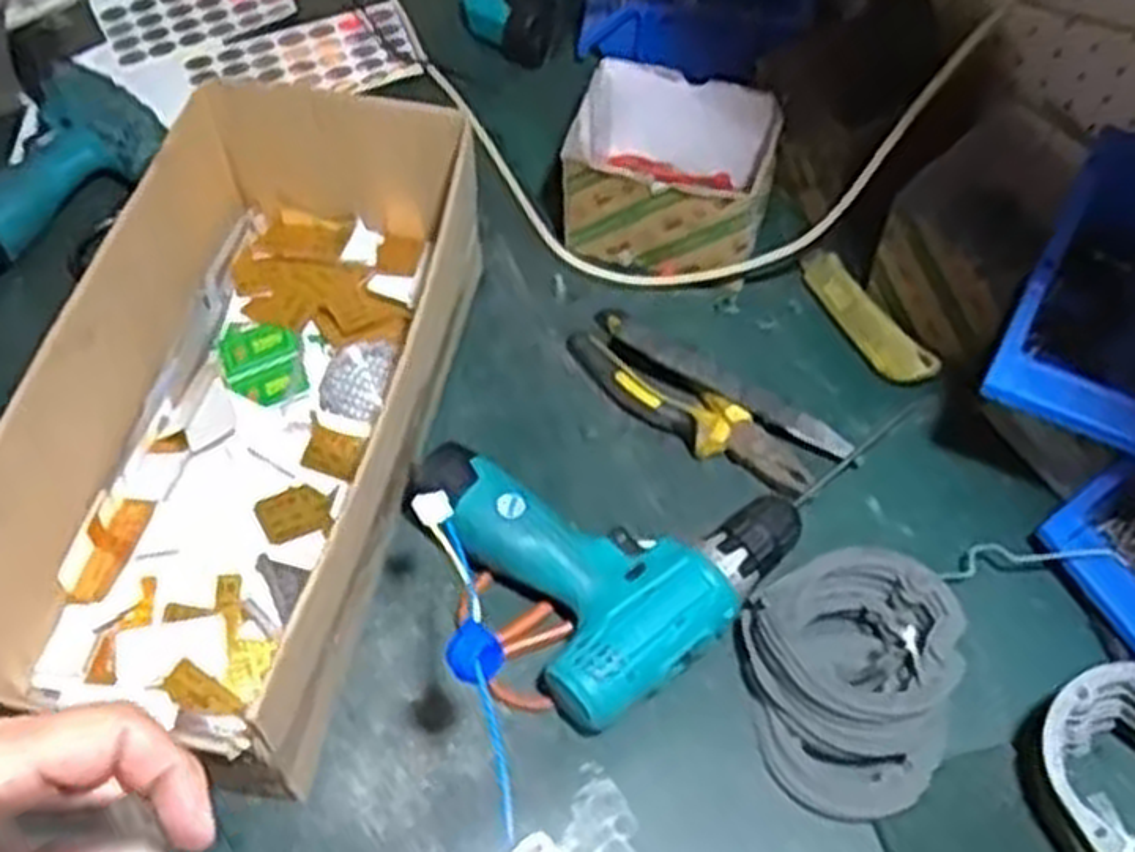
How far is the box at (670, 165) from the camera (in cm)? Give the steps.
Edge pixels: (561, 165), (774, 165)
Actual size across the view ≈ 15.6 cm
Size in the image = 774 - 561 = 213 px
Focal length ≈ 1210 px
Distance = focal length * actual size / size in the image = 1210 * 15.6 / 213 = 88.6 cm
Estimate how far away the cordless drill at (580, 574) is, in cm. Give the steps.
Edge pixels: (414, 508), (797, 508)
Actual size across the view ≈ 23.9 cm
Size in the image = 797 - 414 = 383 px
Distance = focal length * actual size / size in the image = 1210 * 23.9 / 383 = 75.5 cm
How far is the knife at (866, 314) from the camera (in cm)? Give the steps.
Edge pixels: (802, 258), (923, 381)
Actual size across the view ≈ 12.2 cm
Size in the image = sqrt((923 - 802)^2 + (381 - 258)^2) = 173 px
Distance = focal length * actual size / size in the image = 1210 * 12.2 / 173 = 85.3 cm
